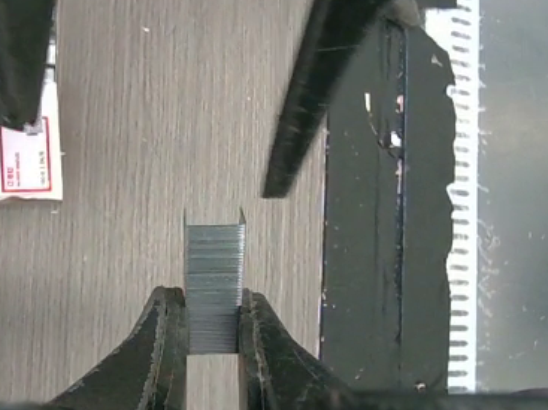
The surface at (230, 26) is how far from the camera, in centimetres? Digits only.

38.8

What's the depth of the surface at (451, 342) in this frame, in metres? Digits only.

0.429

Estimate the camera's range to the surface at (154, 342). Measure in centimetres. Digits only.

10.2

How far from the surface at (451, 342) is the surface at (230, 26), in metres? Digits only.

0.270

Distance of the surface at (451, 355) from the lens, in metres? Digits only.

0.428

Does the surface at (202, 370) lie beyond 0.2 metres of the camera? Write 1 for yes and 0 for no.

1

